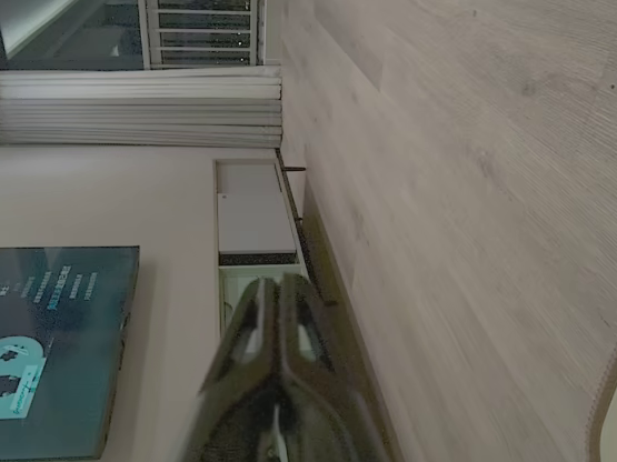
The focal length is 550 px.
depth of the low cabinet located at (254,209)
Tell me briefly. Maybe 254 centimetres.
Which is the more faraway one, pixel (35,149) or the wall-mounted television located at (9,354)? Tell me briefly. Pixel (35,149) is further.
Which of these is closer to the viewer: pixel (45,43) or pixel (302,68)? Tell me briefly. Pretty sure it's pixel (302,68).
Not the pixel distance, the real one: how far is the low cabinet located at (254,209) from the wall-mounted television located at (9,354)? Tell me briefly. It's about 115 centimetres.
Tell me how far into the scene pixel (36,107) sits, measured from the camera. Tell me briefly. About 387 centimetres.
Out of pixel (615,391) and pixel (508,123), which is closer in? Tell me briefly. Pixel (615,391) is the nearer one.
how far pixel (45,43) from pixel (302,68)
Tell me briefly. Just about 245 centimetres.
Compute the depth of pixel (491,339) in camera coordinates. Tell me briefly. 107 centimetres or so.
